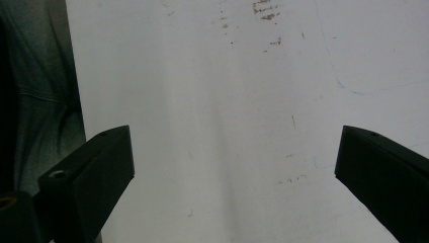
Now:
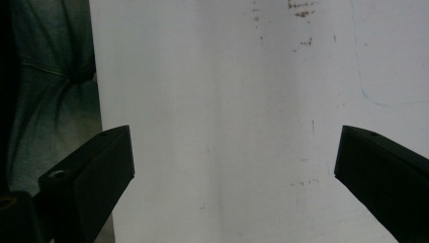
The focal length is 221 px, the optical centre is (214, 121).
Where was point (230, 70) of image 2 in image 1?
[205, 76]
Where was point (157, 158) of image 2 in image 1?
[142, 167]
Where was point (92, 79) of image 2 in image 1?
hidden
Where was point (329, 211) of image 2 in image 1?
[322, 206]
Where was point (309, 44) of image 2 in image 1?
[278, 43]
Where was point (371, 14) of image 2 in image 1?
[336, 9]
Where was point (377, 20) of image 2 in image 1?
[343, 14]
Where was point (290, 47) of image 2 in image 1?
[261, 48]
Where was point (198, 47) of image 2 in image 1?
[173, 58]
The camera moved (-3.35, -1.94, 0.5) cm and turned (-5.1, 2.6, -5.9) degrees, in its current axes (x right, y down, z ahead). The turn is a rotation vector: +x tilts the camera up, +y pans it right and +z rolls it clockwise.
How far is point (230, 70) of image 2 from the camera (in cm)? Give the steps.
Same point in image 1: (205, 76)
Lens distortion: small
Without the rotation = (205, 76) rotated by (5.1, -2.6, 5.9) degrees = (200, 54)
Shift in x = 200 - 230 = -30 px
Pixels from centre = 200 - 214 = -14 px
Depth = (focal length * move right - pixels from centre * move ahead) / shift = (221 * (-3.35) - (-14) * 0.5) / (-30) = (-740.35 - (-7)) / (-30) = -733.35 / (-30) = 24.4 cm
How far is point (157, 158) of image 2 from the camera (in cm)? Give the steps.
Same point in image 1: (142, 167)
Lens distortion: small
Without the rotation = (142, 167) rotated by (5.1, -2.6, 5.9) degrees = (128, 139)
Shift in x = 128 - 157 = -29 px
Pixels from centre = 128 - 214 = -86 px
Depth = (focal length * move right - pixels from centre * move ahead) / shift = (221 * (-3.35) - (-86) * 0.5) / (-29) = (-740.35 - (-43)) / (-29) = -697.35 / (-29) = 24.0 cm
